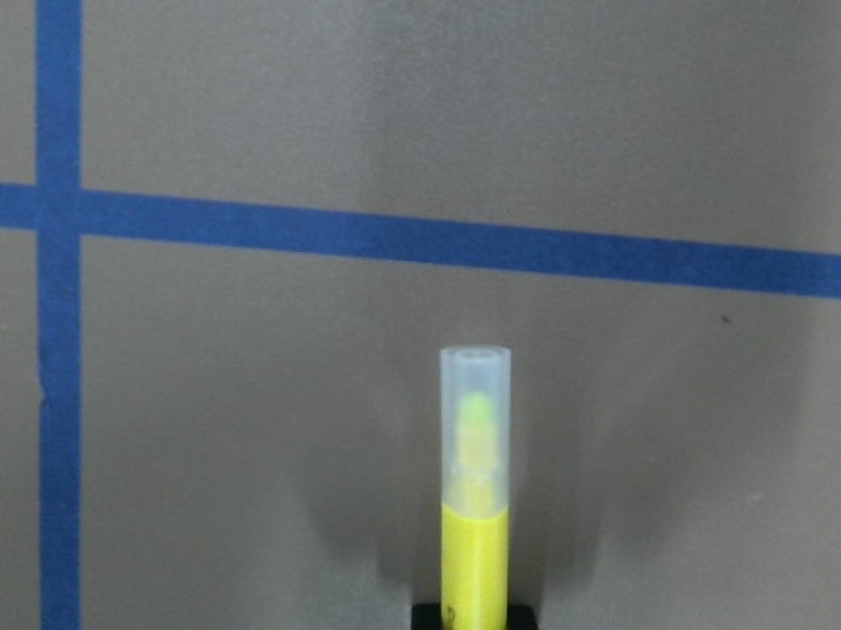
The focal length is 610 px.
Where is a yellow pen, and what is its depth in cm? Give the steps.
Position in the image: (475, 370)
Edges: (442, 488), (507, 488)
Apparent span = 507 - 442 = 65 px
Actual span ~ 1.5 cm
Depth = focal length * actual span / apparent span = 610 * 1.5 / 65 = 14.1 cm
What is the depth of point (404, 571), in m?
0.152
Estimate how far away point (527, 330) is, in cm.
14.2
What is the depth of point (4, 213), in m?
0.138
